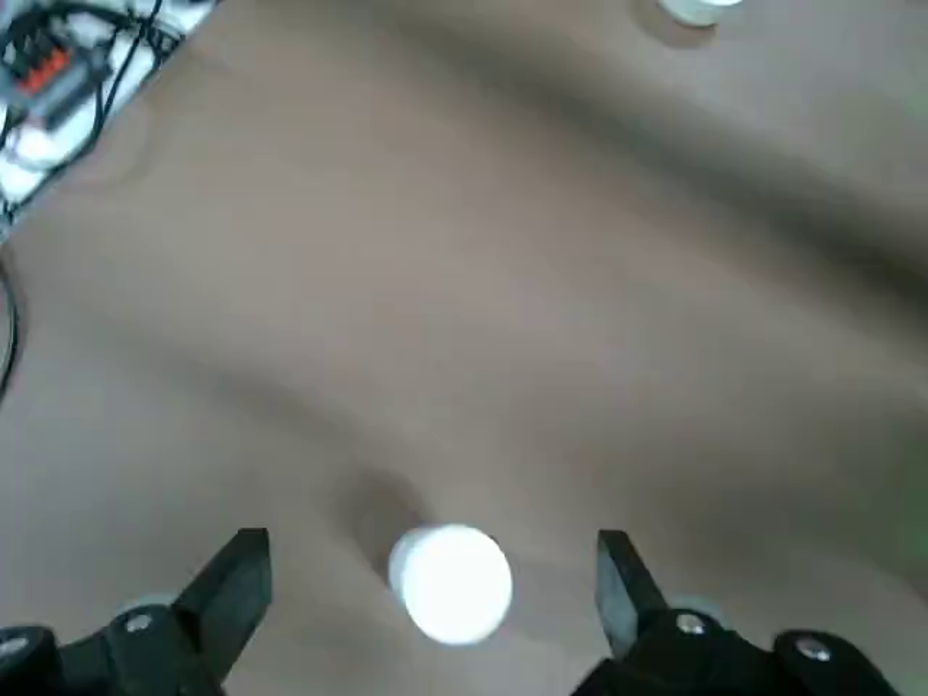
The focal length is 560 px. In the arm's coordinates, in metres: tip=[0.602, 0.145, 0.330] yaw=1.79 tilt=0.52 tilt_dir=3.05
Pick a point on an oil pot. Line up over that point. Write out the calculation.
Oil pot: at (456, 585)
Where the gripper would land: (405, 555)
Gap right in the picture: about 0.025 m
Gap up in the picture: about -0.015 m
Picture right, in the arm's axes = (cos(yaw), sin(yaw)) = (cos(1.79), sin(1.79)) = (-0.217, 0.976)
Picture up, in the arm's axes = (-sin(yaw), cos(yaw)) = (-0.976, -0.217)
Move = gap right * picture right + gap up * picture up = 0.025 * (-0.217, 0.976) + (-0.015) * (-0.976, -0.217) = (0.009, 0.028) m
Goal = tip + move = (0.602, 0.145) + (0.009, 0.028) = (0.611, 0.173) m
Length of the move = sqrt(0.009^2 + 0.028^2) = 0.029 m
Already lined up (within 0.02 m)? 0.029 >= 0.02, so no
